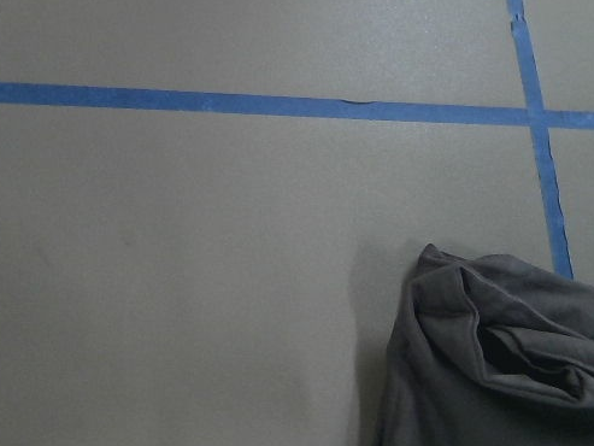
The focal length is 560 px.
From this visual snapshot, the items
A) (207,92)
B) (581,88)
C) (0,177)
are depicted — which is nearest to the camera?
(0,177)

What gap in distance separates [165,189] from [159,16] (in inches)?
3.49

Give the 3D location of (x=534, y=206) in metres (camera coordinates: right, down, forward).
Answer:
(0.116, -0.008, 0.271)

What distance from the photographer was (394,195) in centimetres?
26.2

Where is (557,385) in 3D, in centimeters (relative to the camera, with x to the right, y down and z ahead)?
(10.9, 6.8, 23.2)

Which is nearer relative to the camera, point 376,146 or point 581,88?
point 376,146

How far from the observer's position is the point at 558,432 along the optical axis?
23.3 centimetres

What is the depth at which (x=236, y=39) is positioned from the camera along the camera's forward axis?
27.3cm

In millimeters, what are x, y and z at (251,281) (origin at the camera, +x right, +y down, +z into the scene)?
(-20, 25, 241)

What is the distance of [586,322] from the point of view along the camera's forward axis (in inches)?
10.04

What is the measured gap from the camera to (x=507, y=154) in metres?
0.277

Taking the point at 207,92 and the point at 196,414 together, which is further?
the point at 207,92

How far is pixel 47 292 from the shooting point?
227 mm

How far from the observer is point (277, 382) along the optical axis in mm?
230

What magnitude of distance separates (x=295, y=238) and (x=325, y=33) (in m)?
0.109

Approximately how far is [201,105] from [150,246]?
70 millimetres

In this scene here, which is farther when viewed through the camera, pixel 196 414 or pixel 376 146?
pixel 376 146

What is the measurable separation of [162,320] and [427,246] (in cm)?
12.0

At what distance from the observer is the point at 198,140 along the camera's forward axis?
0.255m

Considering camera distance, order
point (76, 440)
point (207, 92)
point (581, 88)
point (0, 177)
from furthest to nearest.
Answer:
point (581, 88) → point (207, 92) → point (0, 177) → point (76, 440)

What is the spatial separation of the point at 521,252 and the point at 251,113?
143mm

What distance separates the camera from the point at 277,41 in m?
0.276

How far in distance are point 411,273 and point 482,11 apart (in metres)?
0.154
